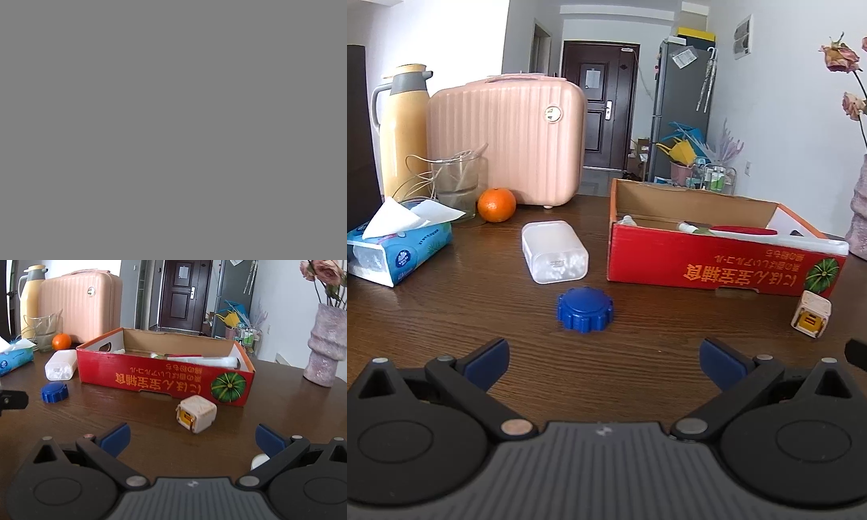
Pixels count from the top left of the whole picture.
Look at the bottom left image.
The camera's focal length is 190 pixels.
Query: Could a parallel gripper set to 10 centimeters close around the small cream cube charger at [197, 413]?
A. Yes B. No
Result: A
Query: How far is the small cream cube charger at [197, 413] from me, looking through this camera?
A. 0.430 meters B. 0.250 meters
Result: B
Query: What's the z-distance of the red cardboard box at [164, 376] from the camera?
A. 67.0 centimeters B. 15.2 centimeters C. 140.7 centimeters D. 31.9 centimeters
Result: D
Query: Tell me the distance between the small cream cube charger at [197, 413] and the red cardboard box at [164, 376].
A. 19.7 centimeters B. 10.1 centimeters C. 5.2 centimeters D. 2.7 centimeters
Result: B
